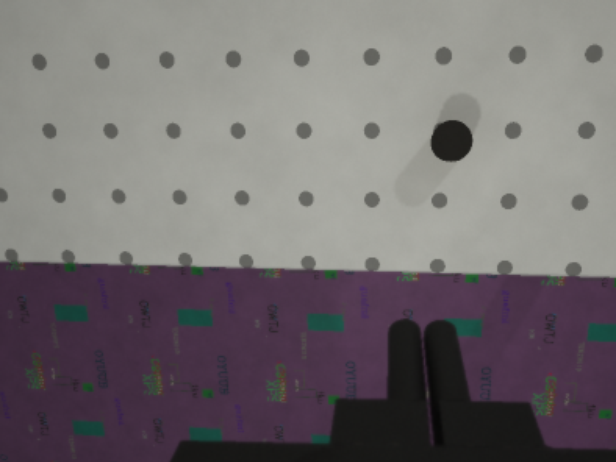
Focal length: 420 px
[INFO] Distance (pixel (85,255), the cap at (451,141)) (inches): 12.3
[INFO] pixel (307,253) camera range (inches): 13.4
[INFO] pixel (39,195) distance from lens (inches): 15.5
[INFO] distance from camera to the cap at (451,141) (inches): 10.7
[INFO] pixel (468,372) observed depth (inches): 44.8
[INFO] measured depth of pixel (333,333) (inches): 48.4
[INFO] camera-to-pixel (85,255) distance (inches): 15.5
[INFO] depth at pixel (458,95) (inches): 11.4
